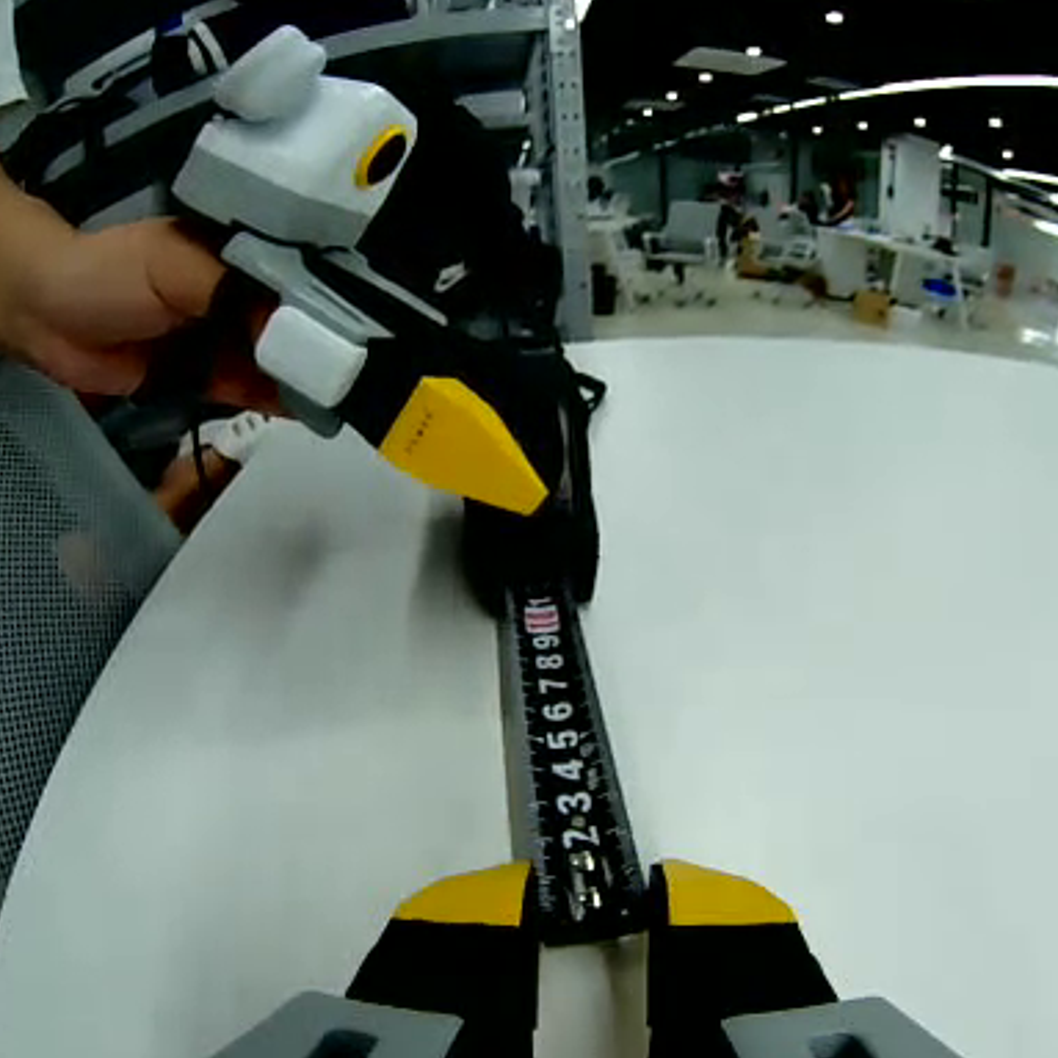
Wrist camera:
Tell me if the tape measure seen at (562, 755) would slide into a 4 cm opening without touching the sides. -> yes
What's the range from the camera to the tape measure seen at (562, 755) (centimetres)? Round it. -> Close to 14 cm.
